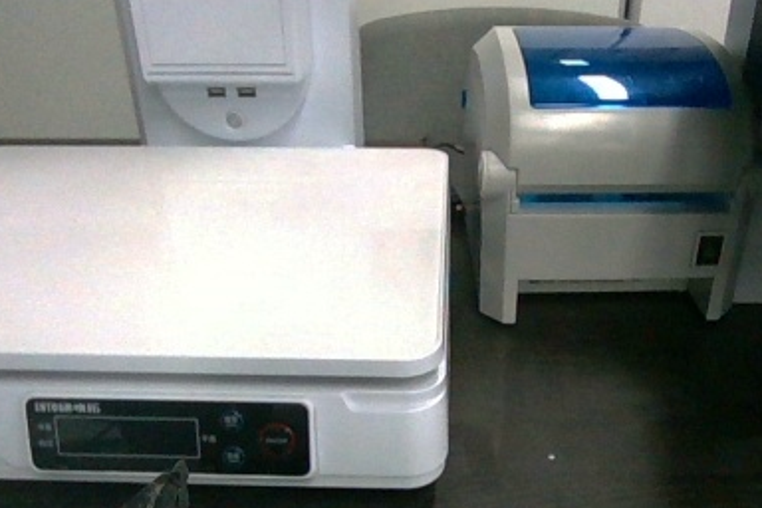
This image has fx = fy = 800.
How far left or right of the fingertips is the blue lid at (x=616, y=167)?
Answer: right 10 centimetres
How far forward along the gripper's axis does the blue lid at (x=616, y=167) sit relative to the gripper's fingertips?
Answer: 39 centimetres
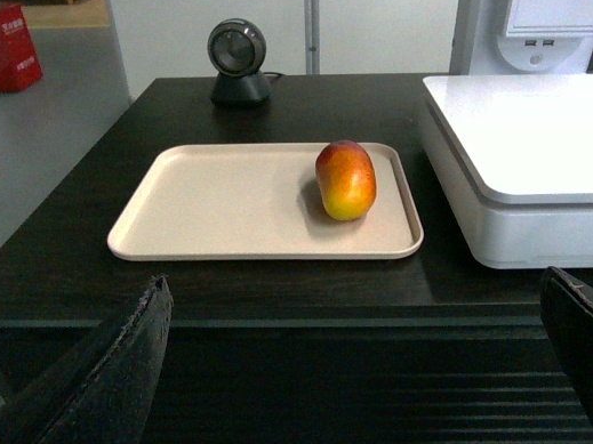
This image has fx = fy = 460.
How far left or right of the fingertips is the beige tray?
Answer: left 10 centimetres
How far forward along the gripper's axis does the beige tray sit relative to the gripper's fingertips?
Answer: 34 centimetres
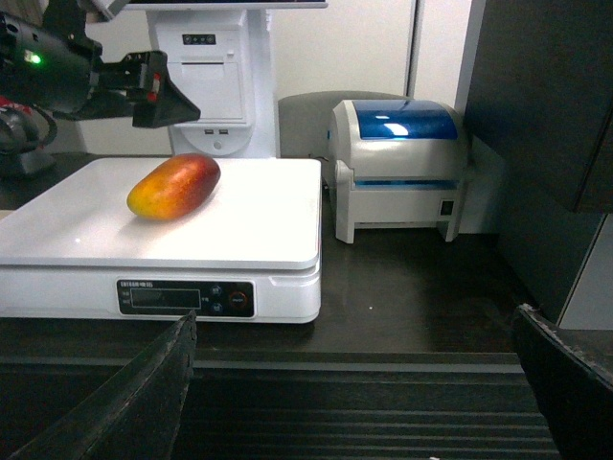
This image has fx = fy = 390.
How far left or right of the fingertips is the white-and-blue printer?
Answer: right 9 centimetres
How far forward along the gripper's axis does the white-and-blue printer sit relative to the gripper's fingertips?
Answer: 39 centimetres
